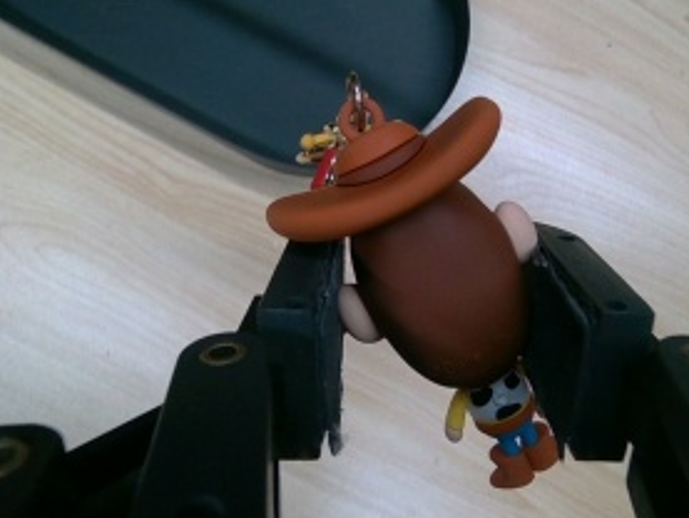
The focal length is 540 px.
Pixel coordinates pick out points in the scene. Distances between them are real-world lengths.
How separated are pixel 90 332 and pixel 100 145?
97mm

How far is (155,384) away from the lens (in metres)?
0.289

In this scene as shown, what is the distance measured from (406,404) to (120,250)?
0.171 m

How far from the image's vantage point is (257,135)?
29.1 centimetres

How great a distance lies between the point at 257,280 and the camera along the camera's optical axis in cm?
29.2

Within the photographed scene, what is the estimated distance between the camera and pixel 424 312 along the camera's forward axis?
8.8 centimetres

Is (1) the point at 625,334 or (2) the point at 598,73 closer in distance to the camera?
(1) the point at 625,334

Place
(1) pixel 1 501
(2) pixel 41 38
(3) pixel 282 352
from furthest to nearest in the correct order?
1. (2) pixel 41 38
2. (3) pixel 282 352
3. (1) pixel 1 501

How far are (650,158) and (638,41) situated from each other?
6.9 centimetres

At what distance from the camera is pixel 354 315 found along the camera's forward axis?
0.307 feet

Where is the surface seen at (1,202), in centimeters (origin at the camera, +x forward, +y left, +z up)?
(29.0, 17.5, 2.9)

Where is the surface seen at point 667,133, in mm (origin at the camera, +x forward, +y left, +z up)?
(298, -189, 73)

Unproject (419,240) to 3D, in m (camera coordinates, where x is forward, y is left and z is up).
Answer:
(0.086, -0.012, 0.003)

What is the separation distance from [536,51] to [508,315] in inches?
10.16

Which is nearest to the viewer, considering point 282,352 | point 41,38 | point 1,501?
point 1,501

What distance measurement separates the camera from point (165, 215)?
291 mm

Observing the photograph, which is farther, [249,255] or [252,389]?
[249,255]

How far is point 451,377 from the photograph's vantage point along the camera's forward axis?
0.093 meters

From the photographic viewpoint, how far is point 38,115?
291 millimetres

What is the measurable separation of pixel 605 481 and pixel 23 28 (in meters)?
0.396

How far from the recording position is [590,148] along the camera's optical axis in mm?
297

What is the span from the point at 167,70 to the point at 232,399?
0.875ft

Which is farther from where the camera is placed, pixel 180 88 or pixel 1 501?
pixel 180 88
